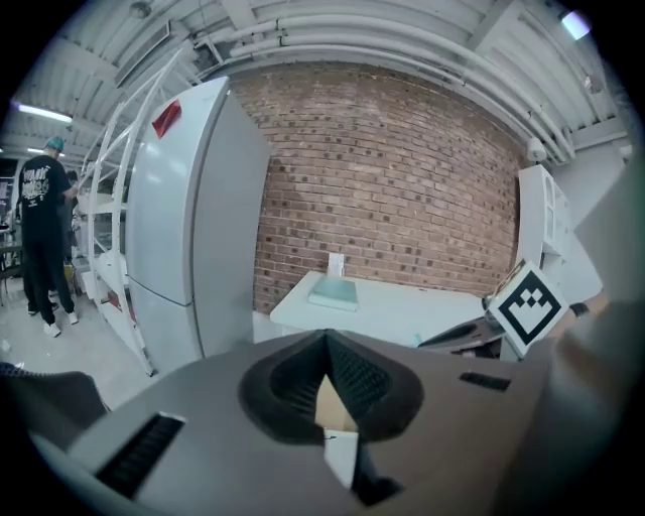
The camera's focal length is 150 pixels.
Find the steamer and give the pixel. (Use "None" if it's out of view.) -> None
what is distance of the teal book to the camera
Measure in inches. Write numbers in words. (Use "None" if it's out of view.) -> Twenty-one inches
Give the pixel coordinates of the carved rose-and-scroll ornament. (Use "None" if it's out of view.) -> None
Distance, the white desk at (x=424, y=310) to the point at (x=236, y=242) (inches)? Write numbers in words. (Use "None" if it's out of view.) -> Thirty-six inches
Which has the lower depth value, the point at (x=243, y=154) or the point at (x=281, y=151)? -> The point at (x=243, y=154)
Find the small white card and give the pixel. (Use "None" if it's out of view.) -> (x=336, y=265)
